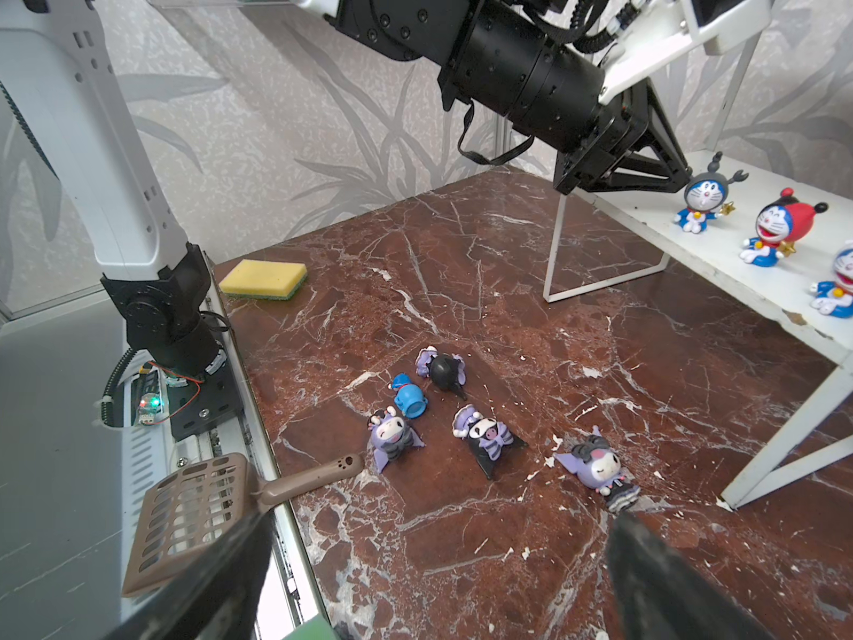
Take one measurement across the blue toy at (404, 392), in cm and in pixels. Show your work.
Actual size ≈ 4.7 cm
Opposite edges: (394, 378), (421, 414)
Size in the image = √((421 - 394)² + (414 - 378)²) = 45 px
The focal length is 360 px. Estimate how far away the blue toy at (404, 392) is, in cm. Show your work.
Distance from the camera = focal length × actual size / size in the image = 360 × 4.7 / 45 = 37.6 cm
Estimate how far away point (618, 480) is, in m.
0.303
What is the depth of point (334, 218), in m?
0.799
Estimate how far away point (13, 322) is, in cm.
55.9
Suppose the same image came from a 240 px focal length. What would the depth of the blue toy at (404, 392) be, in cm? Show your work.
Distance from the camera = focal length × actual size / size in the image = 240 × 4.7 / 45 = 25.1 cm
